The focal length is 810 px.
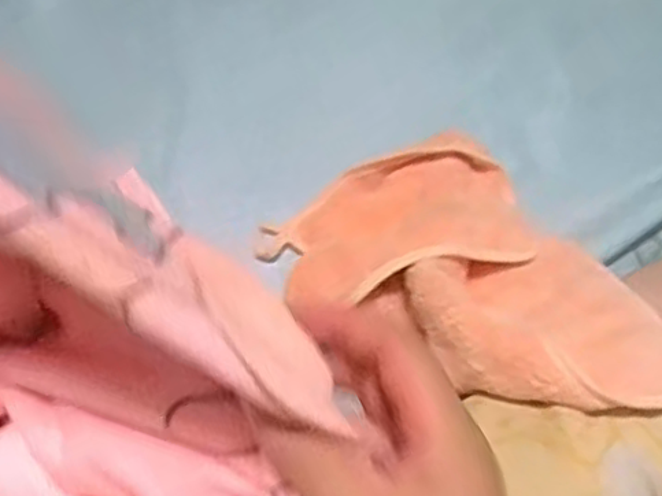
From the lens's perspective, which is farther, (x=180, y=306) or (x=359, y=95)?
(x=359, y=95)

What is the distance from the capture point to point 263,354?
25.9 cm

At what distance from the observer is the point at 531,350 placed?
17.13 inches

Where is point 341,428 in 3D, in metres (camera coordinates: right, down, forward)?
(0.004, 0.058, 0.262)

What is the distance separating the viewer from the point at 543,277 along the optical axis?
544mm

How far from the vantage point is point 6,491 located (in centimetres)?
33.5

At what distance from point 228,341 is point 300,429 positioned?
40 millimetres

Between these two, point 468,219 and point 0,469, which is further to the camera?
point 468,219

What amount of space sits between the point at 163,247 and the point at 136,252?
12 millimetres

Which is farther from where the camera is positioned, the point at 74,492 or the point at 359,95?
the point at 359,95

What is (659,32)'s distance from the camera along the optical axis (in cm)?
68.6

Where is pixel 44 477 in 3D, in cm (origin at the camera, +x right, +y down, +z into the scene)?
(-11.7, 9.4, 33.2)

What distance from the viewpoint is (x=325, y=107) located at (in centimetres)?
63.9

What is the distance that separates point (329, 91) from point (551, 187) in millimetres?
189

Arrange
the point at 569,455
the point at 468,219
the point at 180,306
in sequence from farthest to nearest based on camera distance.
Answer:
the point at 468,219 → the point at 569,455 → the point at 180,306

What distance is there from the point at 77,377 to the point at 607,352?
0.292m

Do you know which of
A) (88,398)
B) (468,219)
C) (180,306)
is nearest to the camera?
(180,306)

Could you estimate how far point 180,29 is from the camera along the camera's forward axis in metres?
0.681

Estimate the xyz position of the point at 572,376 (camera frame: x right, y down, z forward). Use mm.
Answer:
(127, 68, 426)

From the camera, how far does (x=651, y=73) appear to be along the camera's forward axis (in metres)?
0.668

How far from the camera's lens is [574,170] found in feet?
2.039

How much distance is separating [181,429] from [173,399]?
1.3 centimetres

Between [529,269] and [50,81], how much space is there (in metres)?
0.428
